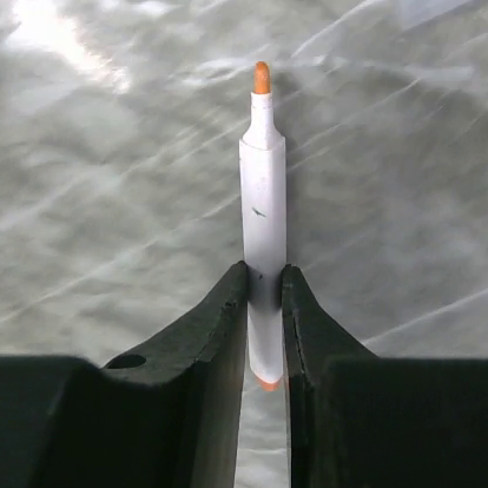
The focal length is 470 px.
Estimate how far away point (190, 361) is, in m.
0.076
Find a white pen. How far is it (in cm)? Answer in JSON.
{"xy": [263, 144], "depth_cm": 12.6}
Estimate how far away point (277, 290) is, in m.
0.147
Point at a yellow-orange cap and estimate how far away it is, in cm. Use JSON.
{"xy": [263, 86], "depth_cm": 12.2}
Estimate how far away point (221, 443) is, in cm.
8.4
